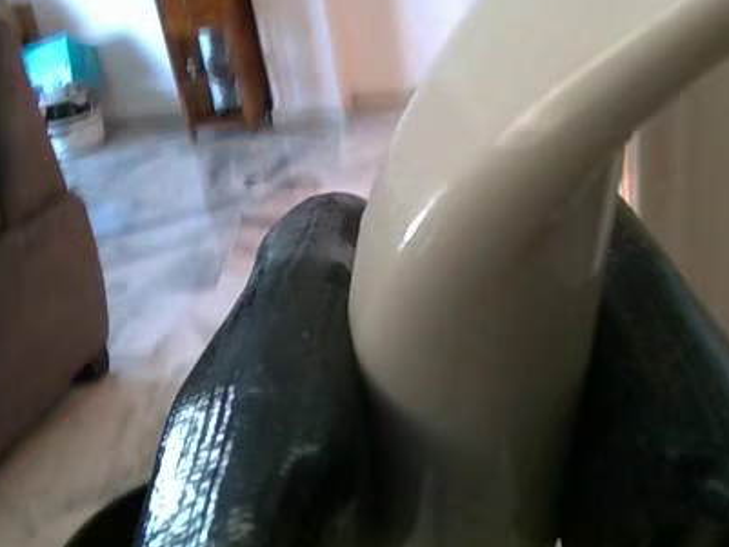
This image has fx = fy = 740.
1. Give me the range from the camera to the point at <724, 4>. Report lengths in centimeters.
6.7 centimeters
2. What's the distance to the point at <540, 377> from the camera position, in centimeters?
6.5 centimeters
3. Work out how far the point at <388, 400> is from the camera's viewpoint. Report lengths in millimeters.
63 millimeters
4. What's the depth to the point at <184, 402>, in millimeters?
62 millimeters
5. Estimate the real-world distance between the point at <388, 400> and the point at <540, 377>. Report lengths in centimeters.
1.3 centimeters
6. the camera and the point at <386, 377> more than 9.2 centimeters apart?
no
